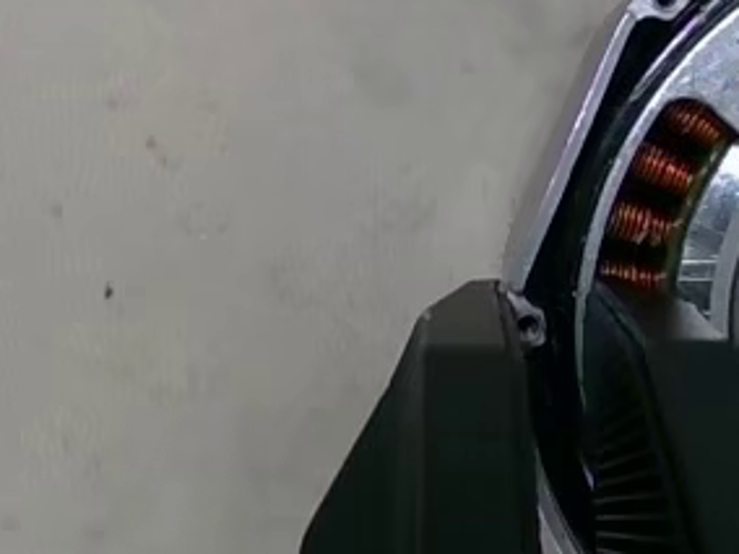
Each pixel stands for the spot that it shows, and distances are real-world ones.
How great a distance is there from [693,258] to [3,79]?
3.10 inches

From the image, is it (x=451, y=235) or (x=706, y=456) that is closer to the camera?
(x=706, y=456)

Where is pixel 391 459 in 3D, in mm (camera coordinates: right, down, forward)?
(2, 13, 73)

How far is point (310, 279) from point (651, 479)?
59 millimetres

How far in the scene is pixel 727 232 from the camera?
0.106m

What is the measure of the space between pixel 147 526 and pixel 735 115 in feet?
0.263

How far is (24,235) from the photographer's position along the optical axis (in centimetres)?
11.8

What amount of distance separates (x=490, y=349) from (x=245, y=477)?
5.3cm

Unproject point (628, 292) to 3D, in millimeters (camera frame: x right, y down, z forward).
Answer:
(24, 1, 92)

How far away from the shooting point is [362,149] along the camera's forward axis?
0.400ft

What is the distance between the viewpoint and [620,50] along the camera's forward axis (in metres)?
0.106

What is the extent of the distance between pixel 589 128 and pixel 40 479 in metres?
0.073

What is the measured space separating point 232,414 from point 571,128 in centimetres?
5.1

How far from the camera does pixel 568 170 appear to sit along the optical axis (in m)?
0.108

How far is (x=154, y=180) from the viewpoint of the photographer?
11.9cm

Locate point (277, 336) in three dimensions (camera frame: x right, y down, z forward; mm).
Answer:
(-10, 7, 122)

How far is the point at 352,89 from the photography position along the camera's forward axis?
0.121 m

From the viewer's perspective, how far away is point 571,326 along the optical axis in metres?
0.108

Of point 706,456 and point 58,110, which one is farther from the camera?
point 58,110

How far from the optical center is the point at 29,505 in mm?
120
